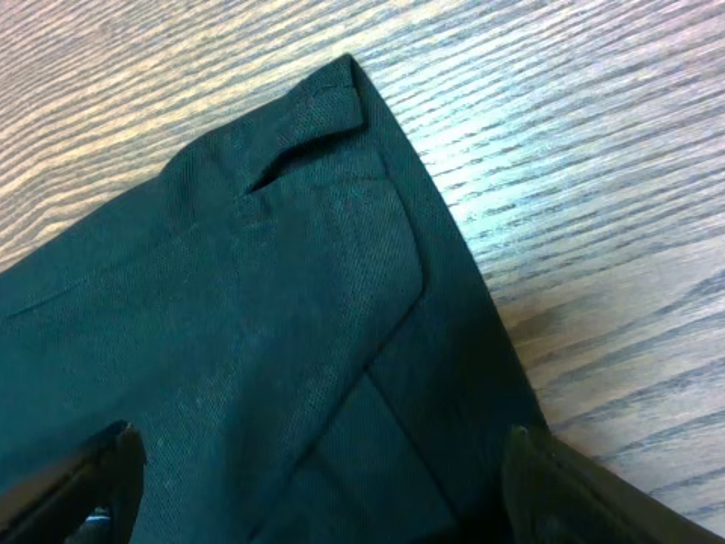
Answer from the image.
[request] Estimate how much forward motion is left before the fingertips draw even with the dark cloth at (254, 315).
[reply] 58 mm.
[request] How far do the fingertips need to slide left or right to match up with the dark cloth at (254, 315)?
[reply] Left 21 mm.
